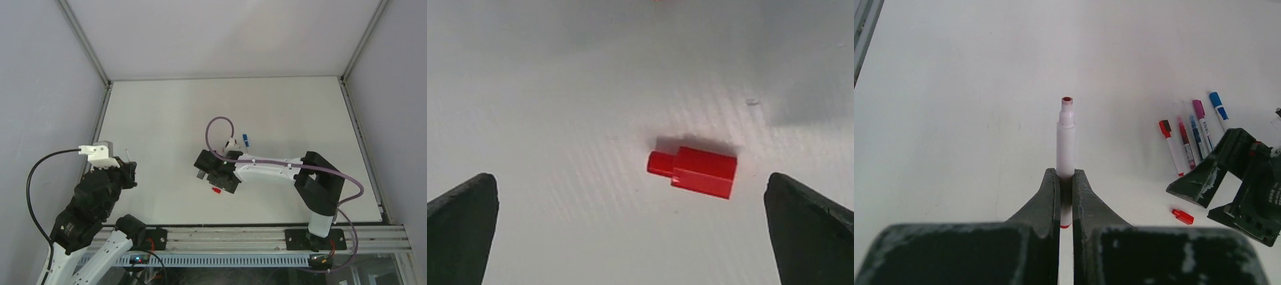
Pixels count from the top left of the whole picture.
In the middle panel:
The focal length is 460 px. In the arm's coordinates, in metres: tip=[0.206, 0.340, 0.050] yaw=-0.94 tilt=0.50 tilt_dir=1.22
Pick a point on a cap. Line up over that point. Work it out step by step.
Cap: at (694, 172)
Spot straight below the gripper: (658, 125)
Offset right in the image ≈ 0.017 m
Offset up in the image ≈ -0.012 m
Image right, in the arm's axes = (cos(yaw), sin(yaw)) = (cos(-0.94), sin(-0.94)) = (0.590, -0.808)
Image up, in the arm's axes = (-sin(yaw), cos(yaw)) = (0.808, 0.590)
Move = offset right × image right + offset up × image up = 0.017 × (0.590, -0.808) + (-0.012) × (0.808, 0.590) = (0.000, -0.021) m
New position = tip + move = (0.206, 0.340) + (0.000, -0.021) = (0.206, 0.319) m
Length of the move = √(0.000² + (-0.021)²) = 0.021 m
Lined up before moving (within 0.02 m)? 0.021 ≥ 0.02, so no
